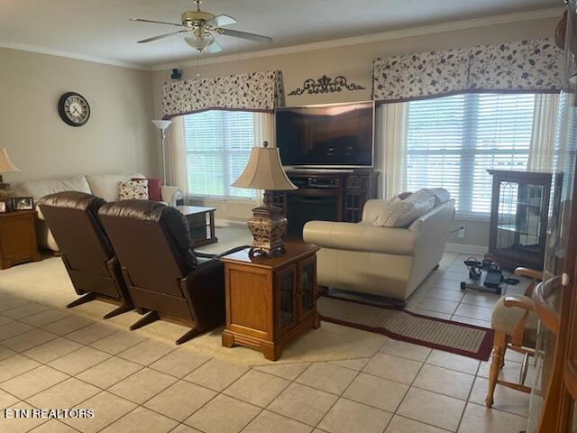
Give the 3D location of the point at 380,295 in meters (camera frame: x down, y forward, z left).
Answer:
(0.65, 3.57, -0.76)

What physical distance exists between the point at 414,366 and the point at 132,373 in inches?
67.2

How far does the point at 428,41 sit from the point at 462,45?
0.40 meters

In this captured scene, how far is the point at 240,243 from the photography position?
19.1 ft

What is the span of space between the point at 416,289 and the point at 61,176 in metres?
5.19

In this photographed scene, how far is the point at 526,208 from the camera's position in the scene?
173 inches

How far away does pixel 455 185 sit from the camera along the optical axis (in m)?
5.30

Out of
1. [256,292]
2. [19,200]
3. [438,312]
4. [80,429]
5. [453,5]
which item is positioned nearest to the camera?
[80,429]

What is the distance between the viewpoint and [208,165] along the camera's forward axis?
7320 millimetres

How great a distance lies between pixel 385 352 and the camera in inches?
111

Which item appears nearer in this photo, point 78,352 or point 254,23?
point 78,352

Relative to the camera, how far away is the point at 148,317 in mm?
3250

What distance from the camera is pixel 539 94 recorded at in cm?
456

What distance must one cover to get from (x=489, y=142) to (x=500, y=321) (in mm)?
3420

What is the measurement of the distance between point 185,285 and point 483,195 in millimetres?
3877

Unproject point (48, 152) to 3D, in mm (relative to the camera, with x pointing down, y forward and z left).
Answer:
(-894, 6074, 3381)

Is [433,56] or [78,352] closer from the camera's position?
[78,352]

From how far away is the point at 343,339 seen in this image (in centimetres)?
298

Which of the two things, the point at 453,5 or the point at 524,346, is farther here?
the point at 453,5

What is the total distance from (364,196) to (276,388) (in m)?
3.44

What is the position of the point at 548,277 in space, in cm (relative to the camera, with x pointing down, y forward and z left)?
(20, 143, -86)

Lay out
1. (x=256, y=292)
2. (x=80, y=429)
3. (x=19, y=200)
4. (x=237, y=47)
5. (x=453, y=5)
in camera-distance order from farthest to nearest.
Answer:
(x=237, y=47)
(x=19, y=200)
(x=453, y=5)
(x=256, y=292)
(x=80, y=429)

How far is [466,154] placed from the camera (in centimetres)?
519
